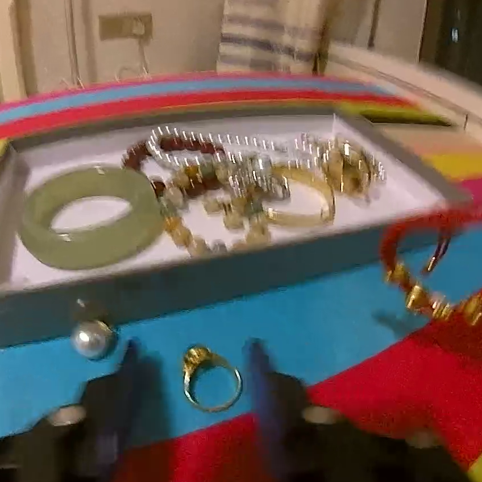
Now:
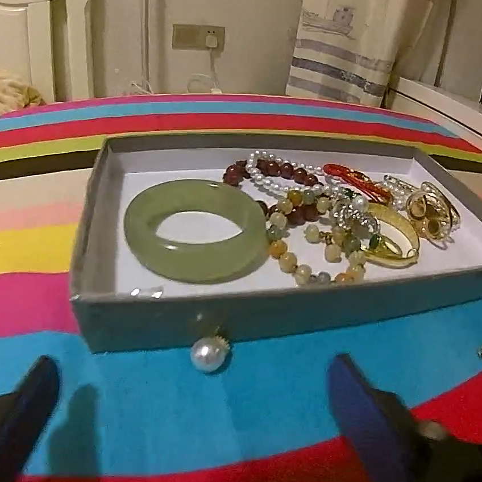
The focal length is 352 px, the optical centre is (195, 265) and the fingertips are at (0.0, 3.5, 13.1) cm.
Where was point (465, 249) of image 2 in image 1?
[392, 203]
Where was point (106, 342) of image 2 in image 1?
out of view
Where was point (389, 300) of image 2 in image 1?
[290, 263]
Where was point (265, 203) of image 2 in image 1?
[161, 181]
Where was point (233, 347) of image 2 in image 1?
[119, 330]
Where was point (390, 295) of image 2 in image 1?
[291, 257]
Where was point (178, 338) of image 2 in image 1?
[62, 327]
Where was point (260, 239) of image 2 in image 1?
[153, 217]
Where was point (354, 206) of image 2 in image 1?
[256, 170]
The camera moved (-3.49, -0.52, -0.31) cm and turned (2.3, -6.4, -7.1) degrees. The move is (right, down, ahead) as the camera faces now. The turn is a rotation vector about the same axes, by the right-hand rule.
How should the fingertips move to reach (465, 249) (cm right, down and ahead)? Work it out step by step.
In image 1: (392, 203)
Lens distortion: too large to triangulate
Depth by eye ≈ 20.6 cm
Right of the camera ≈ 20.2 cm
Down from the camera ≈ -1.1 cm
From the fingertips = (right, down, depth) - fingertips = (20.2, -1.1, 20.6) - (0.0, 3.5, 13.1) = (20.2, -4.6, 7.5) cm
Between the fingers? no
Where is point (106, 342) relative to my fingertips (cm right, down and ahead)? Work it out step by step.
In image 1: out of view, so can't triangulate
Depth by eye ≈ 13.7 cm
Right of the camera ≈ -3.6 cm
Down from the camera ≈ 3.1 cm
From the fingertips = (right, down, depth) - fingertips = (-3.6, 3.1, 13.7) - (0.0, 3.5, 13.1) = (-3.6, -0.4, 0.6) cm
Between the fingers? maybe
